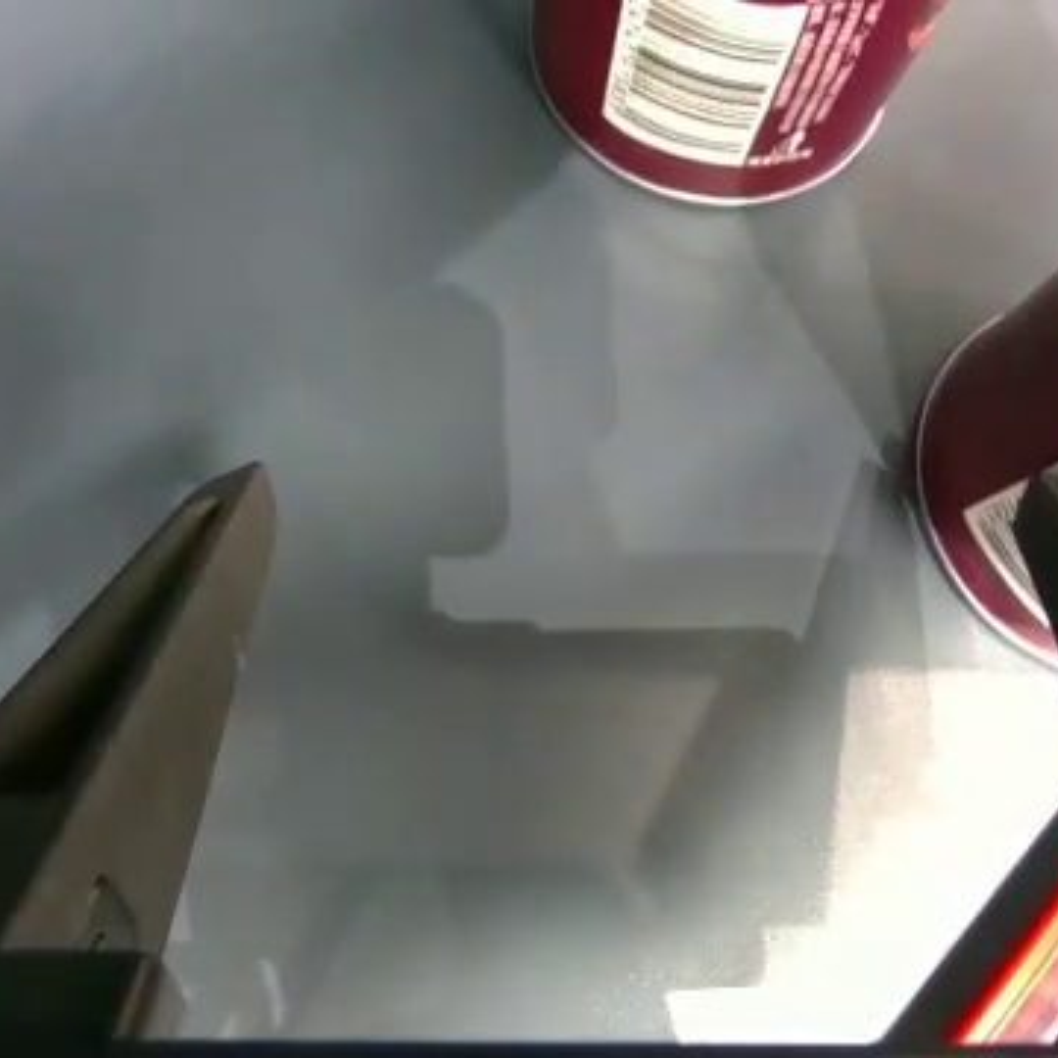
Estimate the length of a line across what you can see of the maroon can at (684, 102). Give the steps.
Real span ≈ 5.5 cm
Edges: (548, 102), (883, 102)
Span in pixels = 883 − 548 = 335 px
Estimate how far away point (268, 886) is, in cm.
13.7
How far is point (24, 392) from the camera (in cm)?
15.2
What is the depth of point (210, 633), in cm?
10.4
